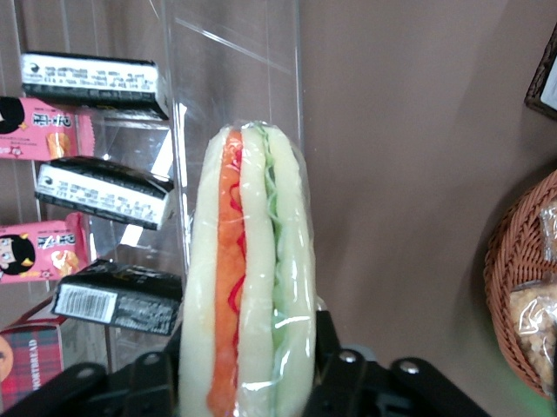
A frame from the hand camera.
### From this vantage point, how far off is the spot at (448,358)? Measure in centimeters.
39.3

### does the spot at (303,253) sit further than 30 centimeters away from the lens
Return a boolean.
False

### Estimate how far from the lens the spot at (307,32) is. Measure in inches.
13.3

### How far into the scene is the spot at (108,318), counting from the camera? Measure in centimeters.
20.9

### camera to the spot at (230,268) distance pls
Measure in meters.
0.140

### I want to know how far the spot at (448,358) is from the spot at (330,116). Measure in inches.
12.3

